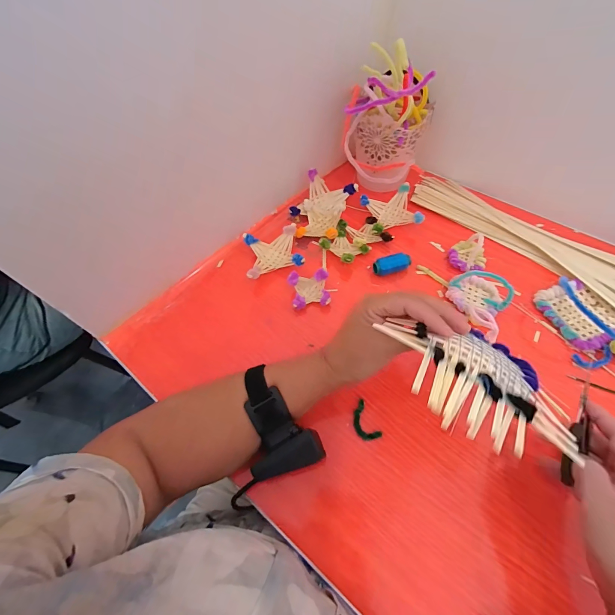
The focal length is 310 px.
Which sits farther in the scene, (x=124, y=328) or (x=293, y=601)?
(x=124, y=328)

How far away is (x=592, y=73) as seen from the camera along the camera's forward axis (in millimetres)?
430

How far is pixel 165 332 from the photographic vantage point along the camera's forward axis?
42.7 centimetres

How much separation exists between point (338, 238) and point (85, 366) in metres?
1.16

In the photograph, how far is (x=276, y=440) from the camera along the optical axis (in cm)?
31.5

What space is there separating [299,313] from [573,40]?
1.906 ft

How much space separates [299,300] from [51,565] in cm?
32.1

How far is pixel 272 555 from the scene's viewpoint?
0.22 metres

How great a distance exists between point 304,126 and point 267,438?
500 millimetres

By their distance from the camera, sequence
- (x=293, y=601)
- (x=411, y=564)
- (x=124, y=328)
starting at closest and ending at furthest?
(x=293, y=601)
(x=411, y=564)
(x=124, y=328)

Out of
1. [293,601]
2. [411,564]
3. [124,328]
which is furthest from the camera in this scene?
[124,328]

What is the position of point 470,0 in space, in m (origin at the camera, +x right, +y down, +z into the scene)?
(0.262, -0.495, 0.461)

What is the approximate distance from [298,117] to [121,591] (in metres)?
0.59

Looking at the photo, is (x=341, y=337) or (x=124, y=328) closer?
(x=341, y=337)

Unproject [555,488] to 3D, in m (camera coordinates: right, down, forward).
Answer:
(0.243, 0.176, 0.307)

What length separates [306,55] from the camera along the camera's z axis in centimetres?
47.4

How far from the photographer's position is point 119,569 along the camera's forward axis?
0.549ft

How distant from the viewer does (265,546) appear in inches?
9.24

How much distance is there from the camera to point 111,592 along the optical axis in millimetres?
160

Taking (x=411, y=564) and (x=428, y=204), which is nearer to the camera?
(x=411, y=564)

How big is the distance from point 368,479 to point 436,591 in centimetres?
10.1

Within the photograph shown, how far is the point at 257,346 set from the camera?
41.4cm

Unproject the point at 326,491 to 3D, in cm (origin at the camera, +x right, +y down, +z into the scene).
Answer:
(1.9, 18.5, 32.4)
